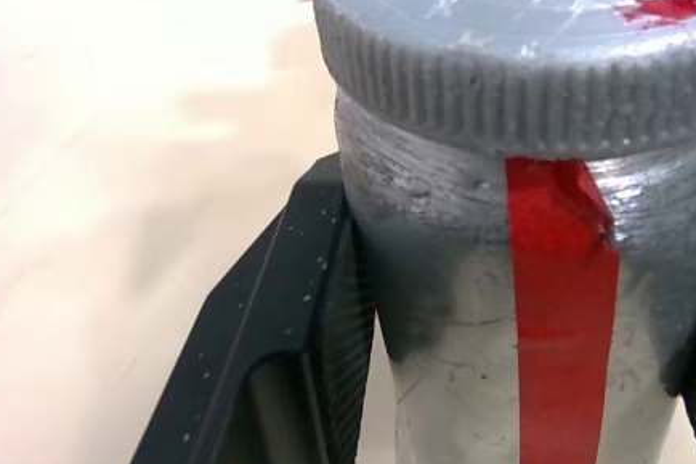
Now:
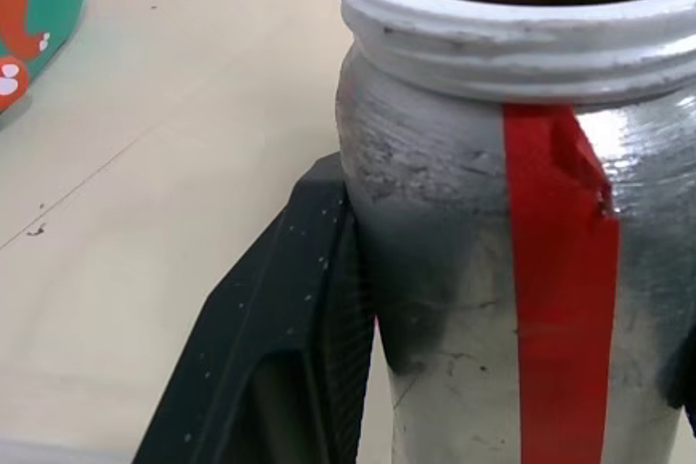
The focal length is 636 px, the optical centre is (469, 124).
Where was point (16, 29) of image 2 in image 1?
out of view
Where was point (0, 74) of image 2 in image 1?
out of view
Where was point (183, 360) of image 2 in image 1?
on the gripper
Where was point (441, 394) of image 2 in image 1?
on the gripper
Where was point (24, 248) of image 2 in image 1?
out of view
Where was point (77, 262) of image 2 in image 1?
out of view
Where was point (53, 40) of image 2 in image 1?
out of view
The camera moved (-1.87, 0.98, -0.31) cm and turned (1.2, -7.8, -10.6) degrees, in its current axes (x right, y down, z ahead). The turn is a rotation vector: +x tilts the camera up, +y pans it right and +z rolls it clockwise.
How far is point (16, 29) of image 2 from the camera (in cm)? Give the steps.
In image 1: out of view, so can't triangulate
Estimated depth: about 29.2 cm
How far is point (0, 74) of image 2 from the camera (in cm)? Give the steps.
In image 1: out of view, so can't triangulate
Estimated depth: about 28.1 cm
